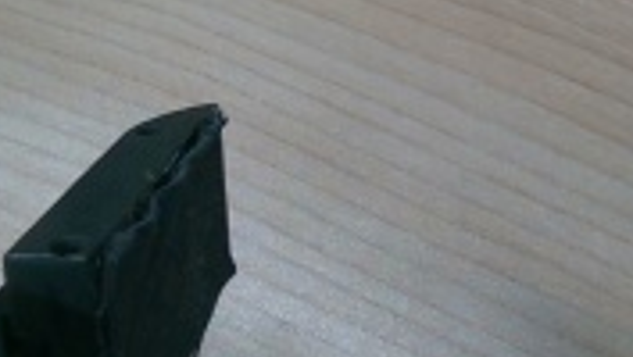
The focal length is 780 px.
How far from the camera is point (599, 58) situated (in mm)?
156

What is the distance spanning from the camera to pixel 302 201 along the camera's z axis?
0.477 ft

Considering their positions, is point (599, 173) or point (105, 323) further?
point (599, 173)

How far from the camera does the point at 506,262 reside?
0.137m

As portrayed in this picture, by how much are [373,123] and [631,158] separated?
1.99 inches

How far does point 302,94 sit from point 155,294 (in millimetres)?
82

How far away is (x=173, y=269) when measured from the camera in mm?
85

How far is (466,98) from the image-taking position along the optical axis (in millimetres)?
153

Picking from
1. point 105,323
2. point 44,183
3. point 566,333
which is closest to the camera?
point 105,323

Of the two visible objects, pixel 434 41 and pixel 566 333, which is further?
pixel 434 41

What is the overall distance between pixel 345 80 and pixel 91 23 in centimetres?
5.5

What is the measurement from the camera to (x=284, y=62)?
160mm

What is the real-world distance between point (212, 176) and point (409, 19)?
83mm

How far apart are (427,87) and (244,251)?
0.048 meters

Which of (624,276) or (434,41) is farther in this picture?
(434,41)

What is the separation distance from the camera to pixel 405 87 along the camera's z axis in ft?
0.510

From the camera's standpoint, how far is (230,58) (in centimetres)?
16.2

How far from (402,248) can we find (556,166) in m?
0.034

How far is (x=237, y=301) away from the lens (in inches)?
5.41

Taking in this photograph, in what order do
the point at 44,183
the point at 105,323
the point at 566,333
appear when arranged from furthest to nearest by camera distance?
the point at 44,183, the point at 566,333, the point at 105,323

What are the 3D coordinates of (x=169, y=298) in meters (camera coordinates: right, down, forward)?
(-0.015, 0.012, 0.084)

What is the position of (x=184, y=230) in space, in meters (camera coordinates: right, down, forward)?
(-0.014, 0.005, 0.087)

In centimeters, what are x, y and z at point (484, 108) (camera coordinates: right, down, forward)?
(3.4, -1.4, 15.2)
